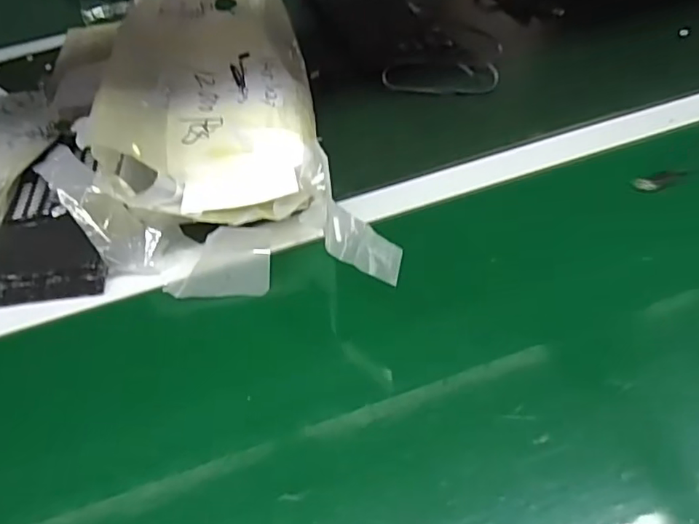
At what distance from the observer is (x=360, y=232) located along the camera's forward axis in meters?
0.393

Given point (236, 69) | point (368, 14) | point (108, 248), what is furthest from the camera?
point (368, 14)

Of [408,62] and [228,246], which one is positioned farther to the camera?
[408,62]

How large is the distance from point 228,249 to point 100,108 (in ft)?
0.600

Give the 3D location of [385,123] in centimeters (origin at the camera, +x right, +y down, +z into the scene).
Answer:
(3.7, -15.3, 62.6)

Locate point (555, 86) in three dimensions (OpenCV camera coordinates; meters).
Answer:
(0.234, -0.204, 0.679)

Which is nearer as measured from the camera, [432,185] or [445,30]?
[432,185]

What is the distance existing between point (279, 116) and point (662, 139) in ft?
1.220

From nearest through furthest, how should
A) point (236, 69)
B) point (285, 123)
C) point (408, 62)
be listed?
point (285, 123)
point (236, 69)
point (408, 62)

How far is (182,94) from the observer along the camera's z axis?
553 millimetres

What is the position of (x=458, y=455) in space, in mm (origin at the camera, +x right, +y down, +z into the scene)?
(67, 123, 364)

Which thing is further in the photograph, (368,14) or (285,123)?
(368,14)

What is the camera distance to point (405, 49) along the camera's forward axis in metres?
0.681

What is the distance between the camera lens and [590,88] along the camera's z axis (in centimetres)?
67.6

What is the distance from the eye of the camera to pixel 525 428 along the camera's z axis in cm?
38.3

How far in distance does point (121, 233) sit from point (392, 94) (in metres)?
0.346

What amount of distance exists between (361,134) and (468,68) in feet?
0.524

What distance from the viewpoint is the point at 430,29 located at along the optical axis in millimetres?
706

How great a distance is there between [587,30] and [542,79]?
15.3 centimetres

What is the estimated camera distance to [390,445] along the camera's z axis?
15.06 inches

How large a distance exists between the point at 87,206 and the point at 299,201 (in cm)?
18.5

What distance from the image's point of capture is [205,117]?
51.6 cm

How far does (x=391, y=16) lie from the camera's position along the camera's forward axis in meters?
0.736
